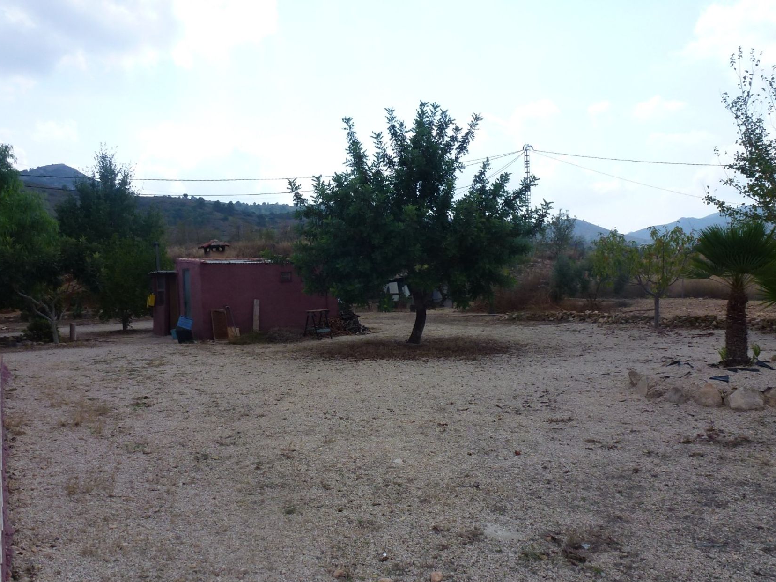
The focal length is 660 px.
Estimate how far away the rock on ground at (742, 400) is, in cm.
657.0
